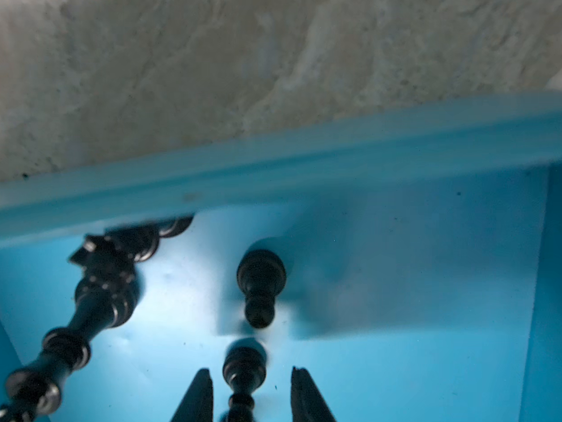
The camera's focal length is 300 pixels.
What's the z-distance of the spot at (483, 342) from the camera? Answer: About 11.0 centimeters.
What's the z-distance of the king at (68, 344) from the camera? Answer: About 7.2 centimeters.
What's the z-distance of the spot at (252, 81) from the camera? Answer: About 8.4 centimeters.
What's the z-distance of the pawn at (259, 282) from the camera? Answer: About 8.6 centimeters.
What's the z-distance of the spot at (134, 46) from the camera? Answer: About 7.9 centimeters.
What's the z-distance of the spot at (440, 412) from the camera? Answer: About 11.9 centimeters.
